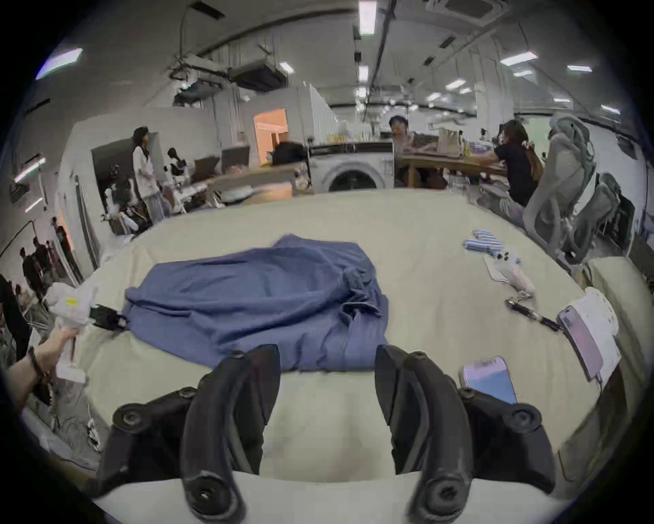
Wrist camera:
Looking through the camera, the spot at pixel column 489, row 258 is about 0.353 m away.
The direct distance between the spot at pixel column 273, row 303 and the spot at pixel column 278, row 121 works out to 6.568 m.
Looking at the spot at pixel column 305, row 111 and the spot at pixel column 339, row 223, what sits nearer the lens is the spot at pixel column 339, row 223.
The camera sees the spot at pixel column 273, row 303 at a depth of 0.287 m.
